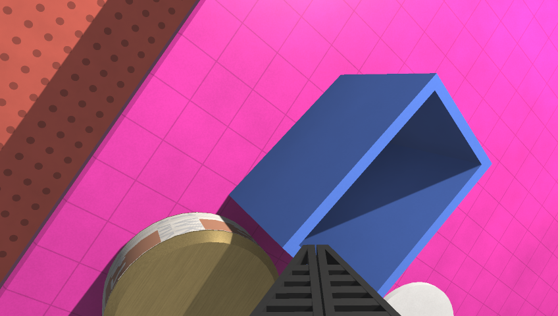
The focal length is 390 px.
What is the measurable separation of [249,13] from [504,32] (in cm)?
18.7

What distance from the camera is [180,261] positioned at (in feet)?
0.560

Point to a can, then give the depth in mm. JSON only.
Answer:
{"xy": [189, 270], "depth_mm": 173}

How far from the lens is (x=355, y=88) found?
0.652 feet

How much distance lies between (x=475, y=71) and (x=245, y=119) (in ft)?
0.551

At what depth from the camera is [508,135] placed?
290 mm

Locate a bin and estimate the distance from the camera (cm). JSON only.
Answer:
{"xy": [385, 190], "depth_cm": 21.0}

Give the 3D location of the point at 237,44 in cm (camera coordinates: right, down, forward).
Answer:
(-2.1, -5.8, 19.8)

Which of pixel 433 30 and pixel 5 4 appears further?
pixel 5 4

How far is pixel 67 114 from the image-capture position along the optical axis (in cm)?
70.3

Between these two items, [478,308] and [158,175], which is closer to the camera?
[158,175]

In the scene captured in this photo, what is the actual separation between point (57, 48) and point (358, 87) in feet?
2.173

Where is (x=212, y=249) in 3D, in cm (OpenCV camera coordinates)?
(-3.0, 4.1, 17.6)

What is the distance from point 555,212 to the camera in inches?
13.06

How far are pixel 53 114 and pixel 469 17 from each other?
2.257 feet

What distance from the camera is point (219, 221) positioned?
19.4 cm

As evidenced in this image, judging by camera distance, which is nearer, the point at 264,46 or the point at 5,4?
the point at 264,46

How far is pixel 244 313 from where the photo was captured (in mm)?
188

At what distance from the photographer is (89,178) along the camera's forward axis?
182 millimetres
